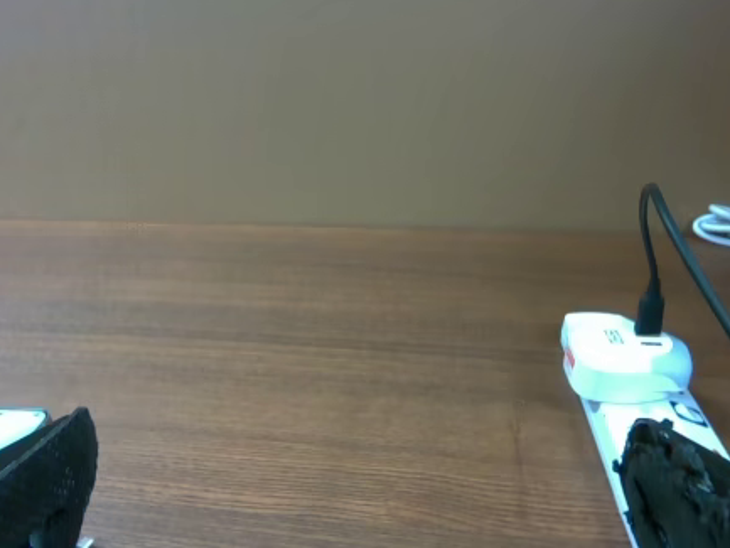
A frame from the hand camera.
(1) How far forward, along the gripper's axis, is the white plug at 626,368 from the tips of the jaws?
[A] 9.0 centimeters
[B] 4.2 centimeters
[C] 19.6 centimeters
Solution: C
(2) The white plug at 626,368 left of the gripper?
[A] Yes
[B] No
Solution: B
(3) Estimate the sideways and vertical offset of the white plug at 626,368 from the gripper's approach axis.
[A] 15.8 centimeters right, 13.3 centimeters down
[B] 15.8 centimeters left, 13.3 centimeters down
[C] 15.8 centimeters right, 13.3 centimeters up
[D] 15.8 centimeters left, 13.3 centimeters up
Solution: A
